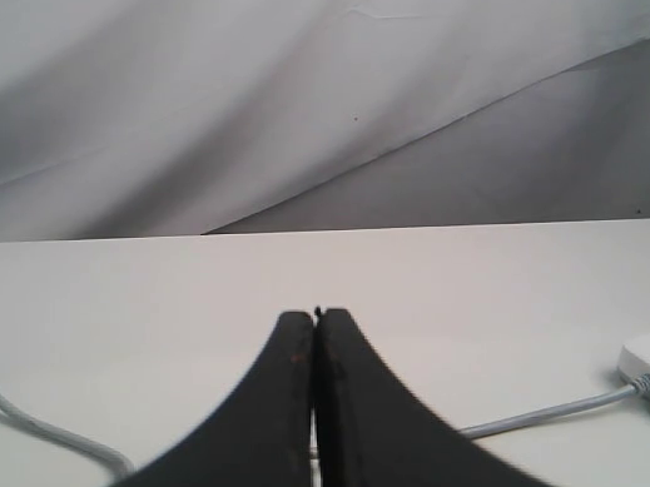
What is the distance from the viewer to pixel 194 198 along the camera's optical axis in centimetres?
90.9

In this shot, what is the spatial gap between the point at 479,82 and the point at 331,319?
876 millimetres

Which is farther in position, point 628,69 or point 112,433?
point 628,69

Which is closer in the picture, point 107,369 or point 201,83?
point 107,369

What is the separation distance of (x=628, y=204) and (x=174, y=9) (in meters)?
0.785

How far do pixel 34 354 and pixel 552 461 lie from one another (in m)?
0.391

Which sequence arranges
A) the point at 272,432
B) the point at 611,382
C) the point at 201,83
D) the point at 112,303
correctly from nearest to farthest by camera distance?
the point at 272,432
the point at 611,382
the point at 112,303
the point at 201,83

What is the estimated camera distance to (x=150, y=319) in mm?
546

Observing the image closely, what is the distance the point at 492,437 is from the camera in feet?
1.362

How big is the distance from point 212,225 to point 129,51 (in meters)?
0.275

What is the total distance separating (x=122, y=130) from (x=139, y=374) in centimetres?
47.8

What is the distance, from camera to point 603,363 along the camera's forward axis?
0.493 metres

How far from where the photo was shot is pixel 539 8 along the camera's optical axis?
0.888m

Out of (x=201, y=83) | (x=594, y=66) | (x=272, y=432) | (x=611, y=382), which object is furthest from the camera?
(x=594, y=66)

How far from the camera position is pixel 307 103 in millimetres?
881

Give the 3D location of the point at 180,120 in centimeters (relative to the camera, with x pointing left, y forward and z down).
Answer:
(20.3, 85.8, -17.3)

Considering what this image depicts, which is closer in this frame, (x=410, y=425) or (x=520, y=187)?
(x=410, y=425)

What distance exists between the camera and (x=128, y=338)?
0.519 m

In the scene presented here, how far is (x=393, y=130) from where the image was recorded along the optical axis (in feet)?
3.035

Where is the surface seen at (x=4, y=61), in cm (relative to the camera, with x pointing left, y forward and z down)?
(42.3, 80.0, -24.0)

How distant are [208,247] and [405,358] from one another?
0.283m

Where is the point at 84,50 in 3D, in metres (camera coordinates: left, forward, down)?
(0.320, 0.808, -0.257)

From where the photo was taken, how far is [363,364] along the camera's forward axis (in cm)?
9.4
